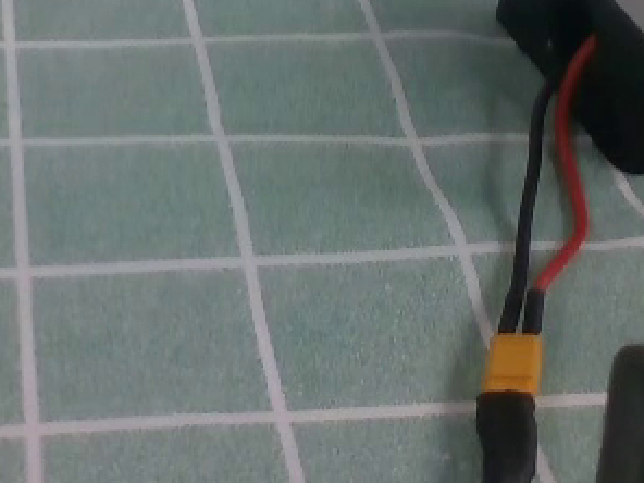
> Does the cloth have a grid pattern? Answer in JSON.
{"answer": true}
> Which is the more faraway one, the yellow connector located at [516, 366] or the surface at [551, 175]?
the surface at [551, 175]
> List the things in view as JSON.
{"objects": ["green cloth with white grid lines", "yellow connector", "red wire", "black wire", "black object at top right", "dark object at right edge"]}
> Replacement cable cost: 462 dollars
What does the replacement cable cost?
462 dollars
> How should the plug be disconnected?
Grip the connector housing on both sides and pull it straight apart, without tugging on the wires.
